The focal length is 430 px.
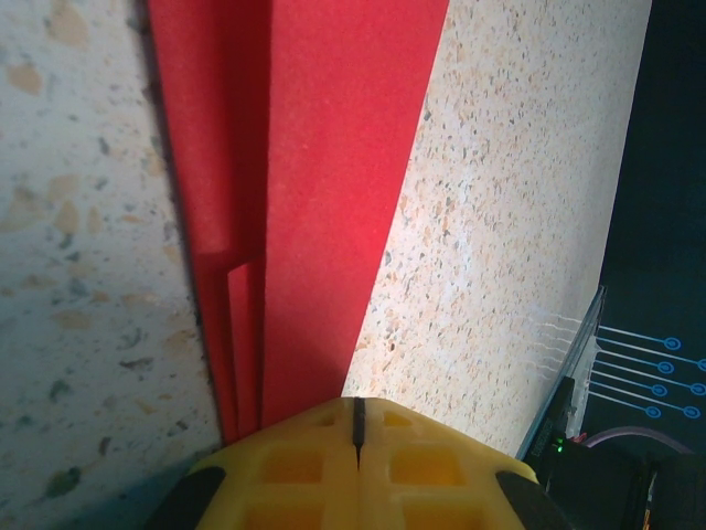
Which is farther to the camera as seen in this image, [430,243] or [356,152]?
[430,243]

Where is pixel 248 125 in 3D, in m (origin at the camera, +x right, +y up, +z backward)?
(-0.015, 0.020, -0.061)

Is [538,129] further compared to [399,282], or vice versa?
[538,129]

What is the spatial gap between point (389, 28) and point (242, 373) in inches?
2.72

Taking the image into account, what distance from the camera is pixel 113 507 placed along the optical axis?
0.058 m

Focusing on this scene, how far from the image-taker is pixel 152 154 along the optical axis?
5.3 cm

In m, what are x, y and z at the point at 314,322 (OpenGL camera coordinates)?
(-0.007, -0.011, -0.081)

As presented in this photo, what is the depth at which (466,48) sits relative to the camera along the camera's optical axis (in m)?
0.115

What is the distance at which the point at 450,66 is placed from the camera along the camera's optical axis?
110 millimetres

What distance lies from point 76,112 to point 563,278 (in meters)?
0.316

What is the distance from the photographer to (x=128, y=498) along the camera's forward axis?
2.33 inches

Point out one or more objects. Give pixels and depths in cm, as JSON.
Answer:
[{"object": "folded red paper", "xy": [332, 167], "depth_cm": 7.6}]

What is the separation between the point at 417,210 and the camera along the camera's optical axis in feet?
0.362

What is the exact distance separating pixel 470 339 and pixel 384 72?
0.112 m

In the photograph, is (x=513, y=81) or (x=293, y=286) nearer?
(x=293, y=286)

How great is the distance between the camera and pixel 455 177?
0.410ft

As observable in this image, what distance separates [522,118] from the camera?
0.164m

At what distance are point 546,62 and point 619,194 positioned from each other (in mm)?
442
